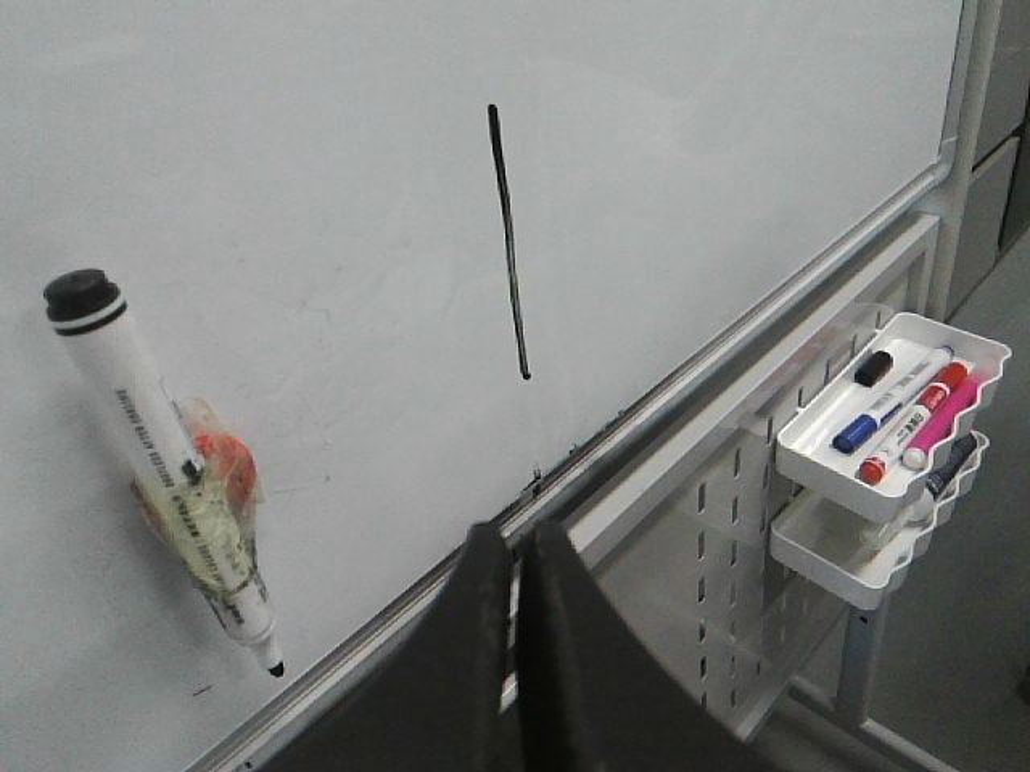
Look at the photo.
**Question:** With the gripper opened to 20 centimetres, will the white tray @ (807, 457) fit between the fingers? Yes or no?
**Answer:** yes

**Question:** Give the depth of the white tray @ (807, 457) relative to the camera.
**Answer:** 52.6 centimetres

